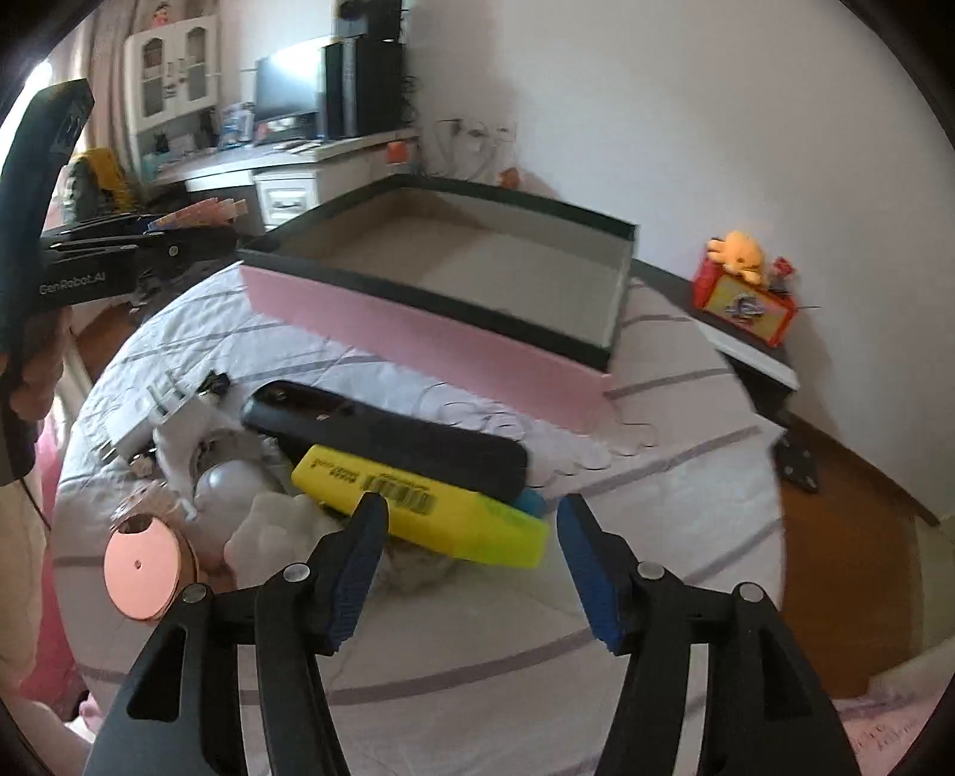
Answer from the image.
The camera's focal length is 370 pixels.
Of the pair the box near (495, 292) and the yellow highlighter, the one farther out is the box.
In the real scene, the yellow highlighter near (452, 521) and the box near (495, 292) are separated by 22 centimeters, point to point.
